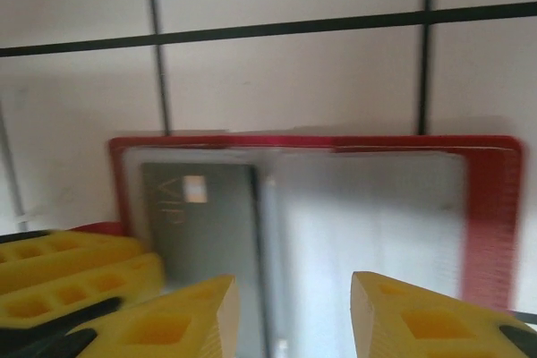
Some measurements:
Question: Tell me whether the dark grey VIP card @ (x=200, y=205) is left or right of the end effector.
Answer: Left.

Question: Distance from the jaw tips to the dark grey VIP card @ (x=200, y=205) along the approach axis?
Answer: Roughly 5.2 centimeters.

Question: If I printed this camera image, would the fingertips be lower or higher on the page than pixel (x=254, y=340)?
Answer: Higher.

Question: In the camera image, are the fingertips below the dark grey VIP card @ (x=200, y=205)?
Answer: Yes.

